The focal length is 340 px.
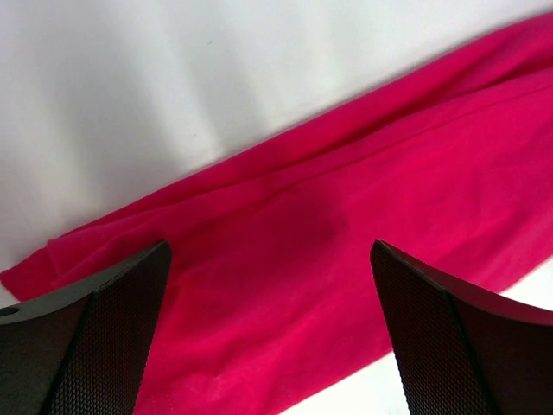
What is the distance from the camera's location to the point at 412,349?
10.8cm

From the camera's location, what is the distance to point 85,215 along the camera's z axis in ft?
0.514

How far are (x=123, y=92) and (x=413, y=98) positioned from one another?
0.144 meters

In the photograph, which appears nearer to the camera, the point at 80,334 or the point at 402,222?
the point at 80,334

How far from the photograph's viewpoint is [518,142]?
0.636ft

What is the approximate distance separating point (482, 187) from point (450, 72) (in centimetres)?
6.7

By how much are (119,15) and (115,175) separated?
2.74 inches

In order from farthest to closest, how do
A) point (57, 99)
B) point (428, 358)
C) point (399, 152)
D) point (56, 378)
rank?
point (399, 152)
point (57, 99)
point (428, 358)
point (56, 378)

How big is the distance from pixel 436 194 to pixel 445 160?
0.019 m

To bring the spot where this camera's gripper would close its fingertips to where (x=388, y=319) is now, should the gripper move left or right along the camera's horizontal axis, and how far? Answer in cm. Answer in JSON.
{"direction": "right", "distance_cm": 4.7}

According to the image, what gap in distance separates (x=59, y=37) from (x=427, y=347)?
0.180m

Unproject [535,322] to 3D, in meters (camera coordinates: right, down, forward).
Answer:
(0.049, 0.021, 0.063)

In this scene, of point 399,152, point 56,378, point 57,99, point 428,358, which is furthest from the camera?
point 399,152

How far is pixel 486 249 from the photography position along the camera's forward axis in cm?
20.0

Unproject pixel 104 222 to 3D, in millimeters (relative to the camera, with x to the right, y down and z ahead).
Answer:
(-80, 6, 156)

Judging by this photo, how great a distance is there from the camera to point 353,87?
180mm

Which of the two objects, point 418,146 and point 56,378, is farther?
point 418,146

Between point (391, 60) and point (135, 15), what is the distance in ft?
0.426

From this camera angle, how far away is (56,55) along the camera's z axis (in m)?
0.141

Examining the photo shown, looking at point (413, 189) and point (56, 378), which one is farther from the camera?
point (413, 189)

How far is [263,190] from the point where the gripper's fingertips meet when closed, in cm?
3.1

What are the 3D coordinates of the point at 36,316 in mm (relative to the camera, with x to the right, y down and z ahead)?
(-51, 23, 72)

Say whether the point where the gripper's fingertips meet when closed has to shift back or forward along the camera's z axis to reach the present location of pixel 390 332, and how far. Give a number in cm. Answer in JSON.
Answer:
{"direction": "back", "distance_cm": 2.1}

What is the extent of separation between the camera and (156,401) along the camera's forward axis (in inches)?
6.56

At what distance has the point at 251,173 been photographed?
167mm

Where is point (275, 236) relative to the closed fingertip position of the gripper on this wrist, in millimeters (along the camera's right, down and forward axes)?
(2, -5, 18)

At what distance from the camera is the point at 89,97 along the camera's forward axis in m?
0.147
